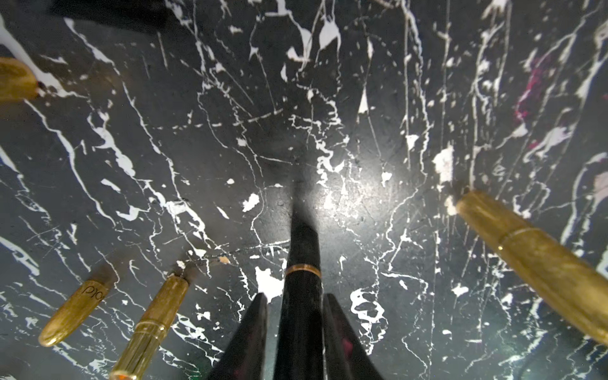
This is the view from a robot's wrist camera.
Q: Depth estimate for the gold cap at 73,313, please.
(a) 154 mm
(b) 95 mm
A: (a)
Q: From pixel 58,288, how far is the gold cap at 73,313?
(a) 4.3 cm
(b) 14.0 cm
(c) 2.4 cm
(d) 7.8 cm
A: (a)
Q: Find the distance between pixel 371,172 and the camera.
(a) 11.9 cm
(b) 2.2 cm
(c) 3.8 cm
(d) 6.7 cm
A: (a)
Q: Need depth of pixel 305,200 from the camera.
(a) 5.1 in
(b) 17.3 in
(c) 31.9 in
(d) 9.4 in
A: (a)
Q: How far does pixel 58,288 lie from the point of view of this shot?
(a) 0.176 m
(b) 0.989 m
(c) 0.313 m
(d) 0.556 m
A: (a)
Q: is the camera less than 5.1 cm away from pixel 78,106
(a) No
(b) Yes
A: (a)
